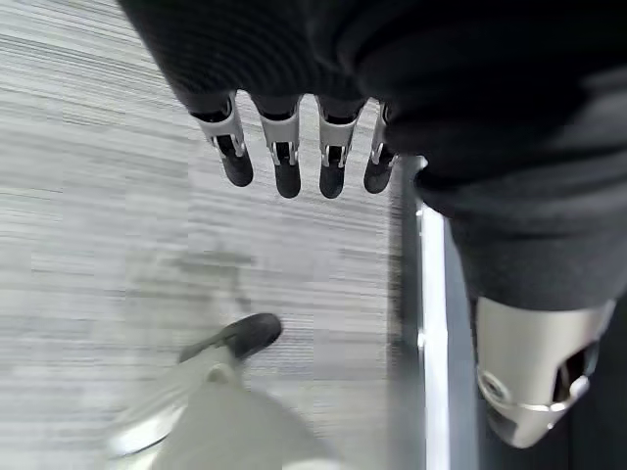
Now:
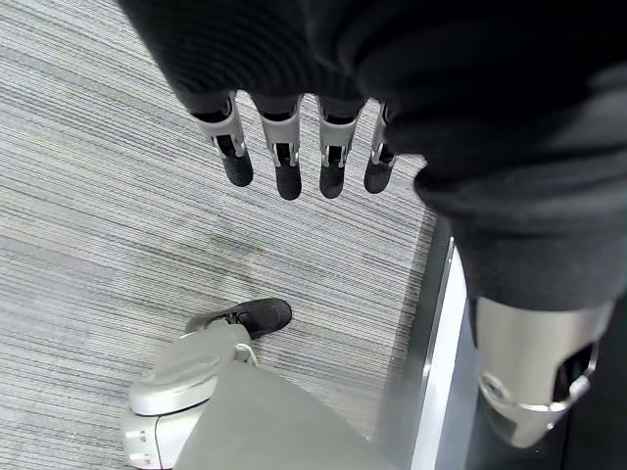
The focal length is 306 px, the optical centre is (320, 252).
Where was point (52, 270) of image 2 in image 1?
[26, 337]
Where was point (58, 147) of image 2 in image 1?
[1, 209]
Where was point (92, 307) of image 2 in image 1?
[77, 365]
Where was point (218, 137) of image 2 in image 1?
on the gripper
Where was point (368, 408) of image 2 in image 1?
[374, 396]
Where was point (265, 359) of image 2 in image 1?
[264, 374]
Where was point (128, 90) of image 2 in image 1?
[61, 134]
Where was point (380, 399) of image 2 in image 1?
[384, 385]
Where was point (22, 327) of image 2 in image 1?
[9, 400]
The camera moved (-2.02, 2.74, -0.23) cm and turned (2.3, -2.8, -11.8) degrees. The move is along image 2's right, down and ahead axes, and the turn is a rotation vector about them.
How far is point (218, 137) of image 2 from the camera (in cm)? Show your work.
In image 1: it moves with the camera, so can't triangulate
Depth ≈ 14.7 cm
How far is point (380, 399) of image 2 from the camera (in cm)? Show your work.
In image 1: (384, 385)
Lens distortion: small
Corrected for the turn = (384, 385) rotated by (-2.3, 2.8, 11.8) degrees = (370, 413)
Parallax in y = 413 - 399 = 14 px
Pixels from centre = 413 - 252 = 161 px
Depth = (focal length × move down - pixels from centre × move ahead) / parallax = (306 × 2.74 - 161 × (-0.23)) / 14 = (838.44 - (-37.03)) / 14 = 875.47 / 14 = 62.5 cm
